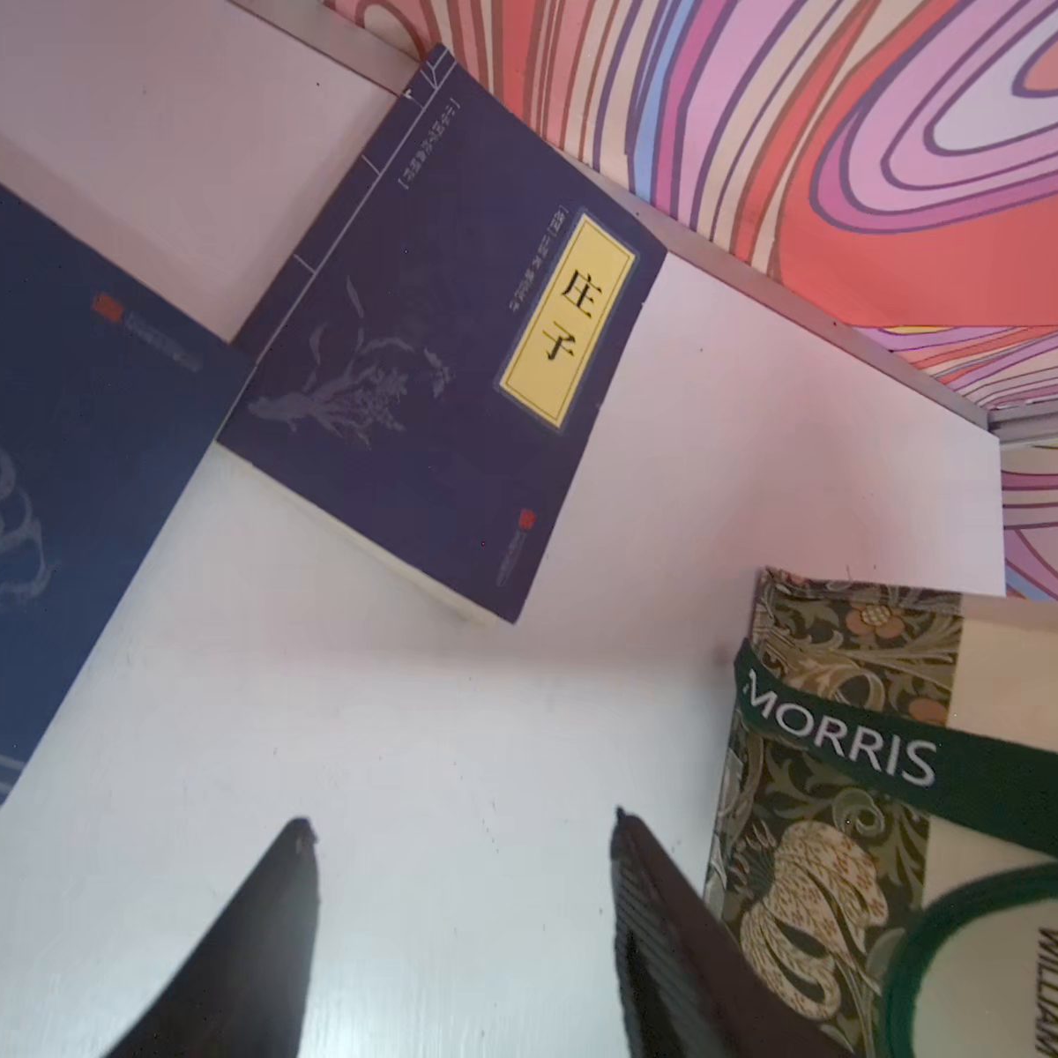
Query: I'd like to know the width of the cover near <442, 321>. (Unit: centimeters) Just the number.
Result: 13
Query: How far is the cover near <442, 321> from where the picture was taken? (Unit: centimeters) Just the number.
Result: 23
